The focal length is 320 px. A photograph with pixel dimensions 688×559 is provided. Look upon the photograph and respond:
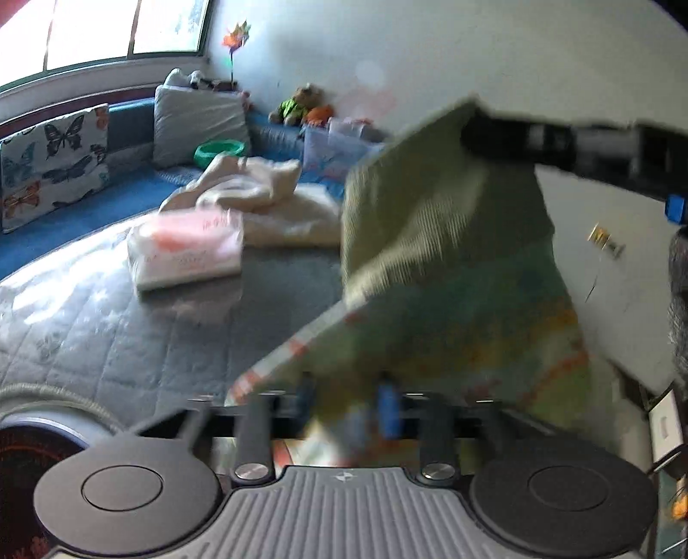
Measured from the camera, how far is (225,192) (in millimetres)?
386

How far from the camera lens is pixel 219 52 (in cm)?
181.9

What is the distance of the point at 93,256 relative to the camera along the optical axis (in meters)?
0.303

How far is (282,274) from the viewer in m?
0.352

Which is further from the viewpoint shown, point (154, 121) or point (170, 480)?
point (154, 121)

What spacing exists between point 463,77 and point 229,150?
124.0 centimetres

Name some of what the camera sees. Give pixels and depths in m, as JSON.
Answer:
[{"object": "grey quilted bed", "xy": [107, 323], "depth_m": 0.241}]

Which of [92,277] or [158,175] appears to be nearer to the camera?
[92,277]

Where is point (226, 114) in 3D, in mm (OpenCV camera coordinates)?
(-708, -1115, 1573)

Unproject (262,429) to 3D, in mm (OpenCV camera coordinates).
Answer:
(-22, 34, 79)

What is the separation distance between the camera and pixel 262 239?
0.384 metres

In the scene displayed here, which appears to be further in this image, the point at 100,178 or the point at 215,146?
the point at 215,146

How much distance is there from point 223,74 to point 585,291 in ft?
9.310

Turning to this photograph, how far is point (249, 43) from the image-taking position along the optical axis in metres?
1.662

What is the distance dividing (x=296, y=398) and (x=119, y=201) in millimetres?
1442

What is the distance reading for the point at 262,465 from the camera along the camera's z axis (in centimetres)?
6.1

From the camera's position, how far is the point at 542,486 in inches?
1.85

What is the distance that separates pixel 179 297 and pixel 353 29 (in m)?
1.840
